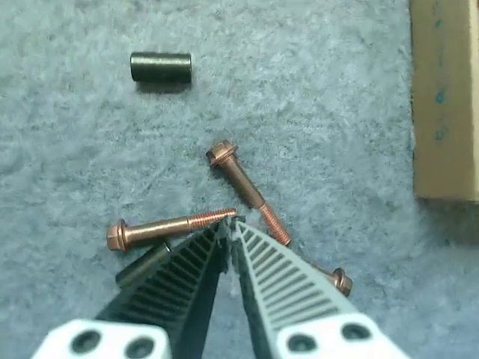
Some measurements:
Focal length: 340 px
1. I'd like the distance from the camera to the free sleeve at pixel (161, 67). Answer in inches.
7.9 inches
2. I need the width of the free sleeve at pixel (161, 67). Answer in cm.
1.7 centimeters
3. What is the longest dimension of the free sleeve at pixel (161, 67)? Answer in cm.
3.5 centimeters
